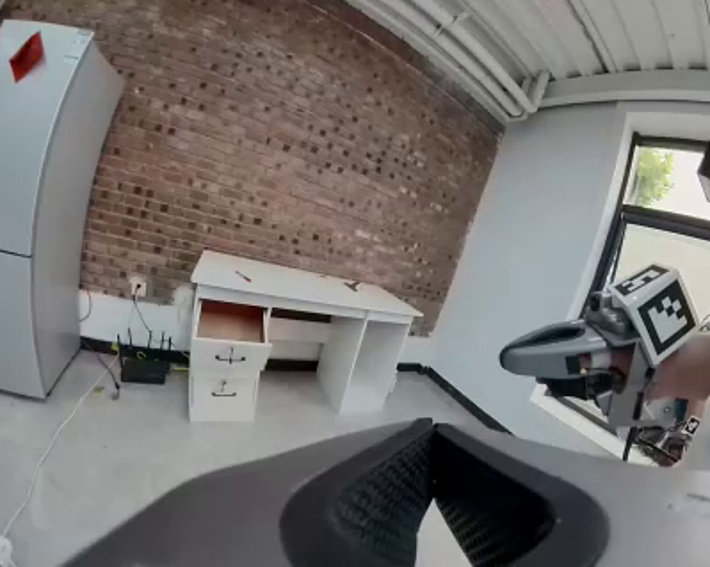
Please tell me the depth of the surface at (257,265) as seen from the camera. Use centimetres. Around 161.4 centimetres
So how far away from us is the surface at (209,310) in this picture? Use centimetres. Around 127.7 centimetres
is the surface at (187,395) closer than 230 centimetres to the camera Yes
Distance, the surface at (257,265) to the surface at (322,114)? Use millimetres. Around 1030 millimetres
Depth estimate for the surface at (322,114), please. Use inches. Around 64.0 inches
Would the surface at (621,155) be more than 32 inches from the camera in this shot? Yes
